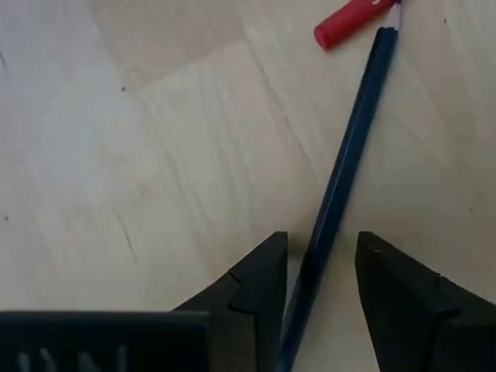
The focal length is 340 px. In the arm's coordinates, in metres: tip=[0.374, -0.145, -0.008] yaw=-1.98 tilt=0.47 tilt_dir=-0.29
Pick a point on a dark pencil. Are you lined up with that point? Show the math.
Dark pencil: at (345, 155)
Where the gripper would land: (325, 247)
Gap right in the image ≈ 0.007 m
Gap up in the image ≈ 0.029 m
Image right, in the arm's axes = (cos(yaw), sin(yaw)) = (cos(-1.98), sin(-1.98)) = (-0.398, -0.917)
Image up, in the arm's axes = (-sin(yaw), cos(yaw)) = (0.917, -0.398)
Move = gap right · image right + gap up · image up = 0.007 · (-0.398, -0.917) + 0.029 · (0.917, -0.398) = (0.024, -0.018) m
Target = tip + move = (0.374, -0.145) + (0.024, -0.018) = (0.398, -0.163) m
Length of the move = √(0.024² + (-0.018)²) = 0.030 m
Lined up (within 0.02 m)? 0.030 ≥ 0.02, so no
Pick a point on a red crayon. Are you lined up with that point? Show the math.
Red crayon: at (354, 17)
Where the gripper would land: (325, 247)
Gap right in the image ≈ 0.010 m
Gap up in the image ≈ 0.074 m
Image right, in the arm's axes = (cos(yaw), sin(yaw)) = (cos(-1.98), sin(-1.98)) = (-0.398, -0.917)
Image up, in the arm's axes = (-sin(yaw), cos(yaw)) = (0.917, -0.398)
Move = gap right · image right + gap up · image up = 0.010 · (-0.398, -0.917) + 0.074 · (0.917, -0.398) = (0.064, -0.039) m
Target = tip + move = (0.374, -0.145) + (0.064, -0.039) = (0.438, -0.184) m
Length of the move = √(0.064² + (-0.039)²) = 0.075 m
Lined up (within 0.02 m)? 0.075 ≥ 0.02, so no
